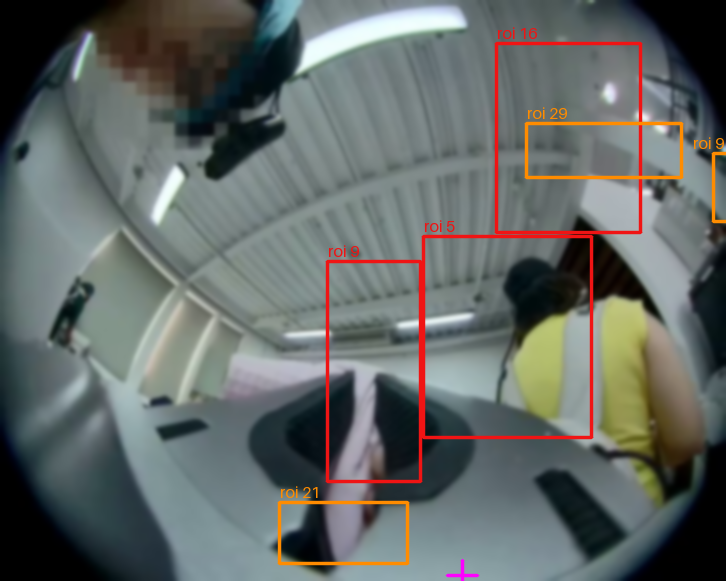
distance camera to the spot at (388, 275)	2.33 meters
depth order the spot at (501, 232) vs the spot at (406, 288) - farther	the spot at (406, 288)
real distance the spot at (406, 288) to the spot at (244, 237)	2.32 meters
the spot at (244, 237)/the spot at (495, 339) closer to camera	the spot at (244, 237)
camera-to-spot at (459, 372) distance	2.96 meters
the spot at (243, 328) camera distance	3.57 meters
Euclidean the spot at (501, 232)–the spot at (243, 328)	5.26 meters
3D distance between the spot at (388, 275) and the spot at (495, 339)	2.74 meters
